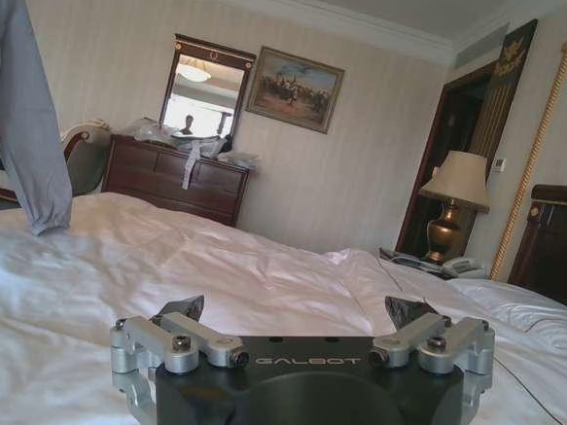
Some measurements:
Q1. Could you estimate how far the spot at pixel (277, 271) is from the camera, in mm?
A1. 1220 mm.

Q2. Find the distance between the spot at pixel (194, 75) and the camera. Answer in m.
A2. 3.525 m.

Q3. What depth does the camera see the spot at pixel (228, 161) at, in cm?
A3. 323.8 cm.

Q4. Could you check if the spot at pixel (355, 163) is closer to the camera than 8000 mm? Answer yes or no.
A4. Yes.

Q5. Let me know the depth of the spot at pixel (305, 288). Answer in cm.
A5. 110.7 cm.

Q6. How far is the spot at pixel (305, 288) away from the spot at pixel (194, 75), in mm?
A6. 2980 mm.

